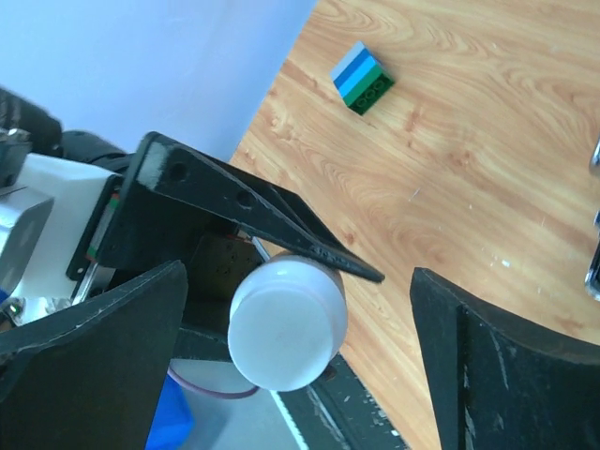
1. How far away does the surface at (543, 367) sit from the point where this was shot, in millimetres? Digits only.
60
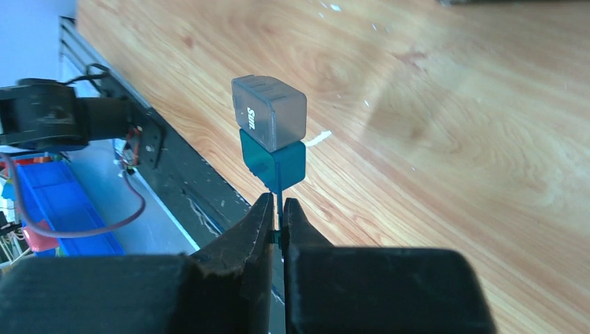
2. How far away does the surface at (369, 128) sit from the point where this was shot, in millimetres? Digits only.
232
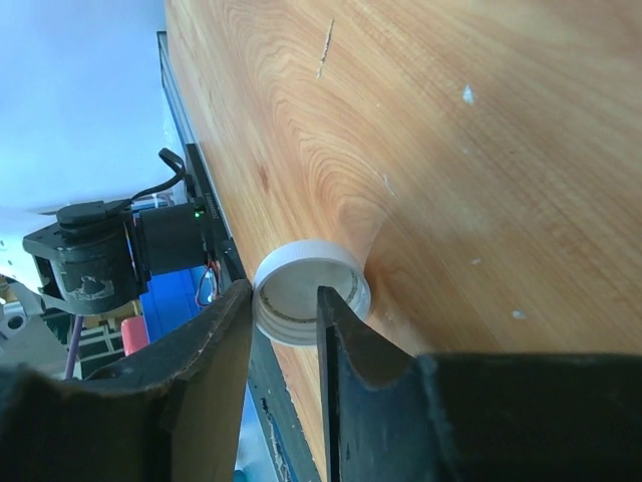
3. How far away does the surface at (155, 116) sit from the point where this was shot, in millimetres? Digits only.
636
